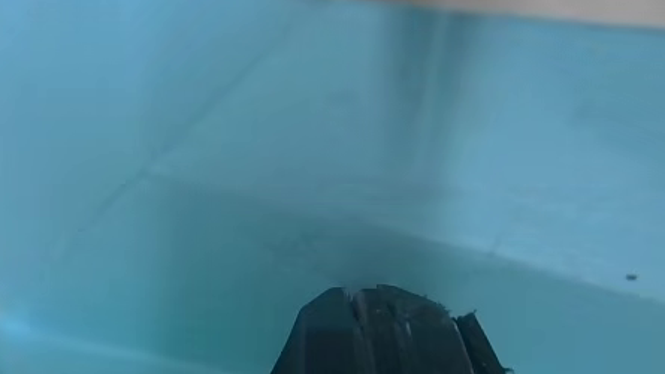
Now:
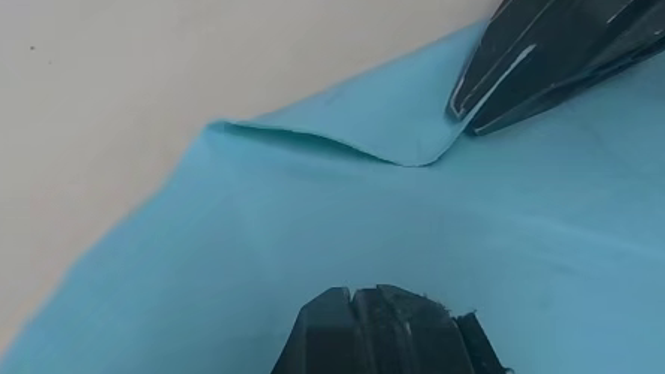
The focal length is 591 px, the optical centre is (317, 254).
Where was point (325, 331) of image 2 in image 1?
on the gripper
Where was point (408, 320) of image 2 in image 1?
on the gripper
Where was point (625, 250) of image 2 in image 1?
out of view
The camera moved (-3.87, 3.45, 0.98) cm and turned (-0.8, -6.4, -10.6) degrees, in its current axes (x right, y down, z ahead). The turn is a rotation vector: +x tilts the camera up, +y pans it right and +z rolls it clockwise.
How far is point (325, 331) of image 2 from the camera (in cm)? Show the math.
Match in image 1: it moves with the camera, so can't triangulate
Estimated depth ≈ 7.0 cm
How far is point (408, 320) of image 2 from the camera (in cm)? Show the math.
Match in image 1: it moves with the camera, so can't triangulate
Estimated depth ≈ 7.2 cm
